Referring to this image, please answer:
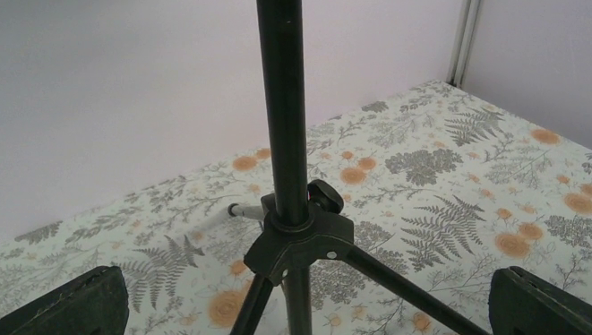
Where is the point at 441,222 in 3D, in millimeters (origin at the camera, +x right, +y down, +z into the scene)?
(201, 75, 533)

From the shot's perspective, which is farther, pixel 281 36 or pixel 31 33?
pixel 31 33

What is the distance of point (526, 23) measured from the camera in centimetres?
71.1

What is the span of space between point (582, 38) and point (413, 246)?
0.489m

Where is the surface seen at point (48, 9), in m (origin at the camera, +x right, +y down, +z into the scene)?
(-0.277, -0.177, 0.426)

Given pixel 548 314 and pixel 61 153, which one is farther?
pixel 61 153

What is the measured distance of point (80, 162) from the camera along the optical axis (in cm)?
53.7

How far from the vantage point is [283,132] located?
7.57 inches

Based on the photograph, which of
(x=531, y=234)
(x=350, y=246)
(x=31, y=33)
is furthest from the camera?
(x=531, y=234)

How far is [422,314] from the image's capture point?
42.9cm

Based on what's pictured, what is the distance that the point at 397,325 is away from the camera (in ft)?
1.380

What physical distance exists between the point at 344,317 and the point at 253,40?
40.3 cm

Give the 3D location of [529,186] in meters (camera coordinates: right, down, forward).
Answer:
(0.354, 0.029, 0.580)

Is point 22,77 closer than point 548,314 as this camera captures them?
No

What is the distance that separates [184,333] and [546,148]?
2.071ft

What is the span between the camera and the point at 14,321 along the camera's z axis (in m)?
0.068

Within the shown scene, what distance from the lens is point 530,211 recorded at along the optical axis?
539mm

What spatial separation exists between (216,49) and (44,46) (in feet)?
0.692

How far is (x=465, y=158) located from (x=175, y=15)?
496mm

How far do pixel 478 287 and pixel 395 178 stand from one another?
0.206m

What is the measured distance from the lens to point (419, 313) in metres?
0.431

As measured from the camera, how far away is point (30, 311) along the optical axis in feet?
0.233

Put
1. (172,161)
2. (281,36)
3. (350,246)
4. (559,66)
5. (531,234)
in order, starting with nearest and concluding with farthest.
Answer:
(281,36) → (350,246) → (531,234) → (172,161) → (559,66)
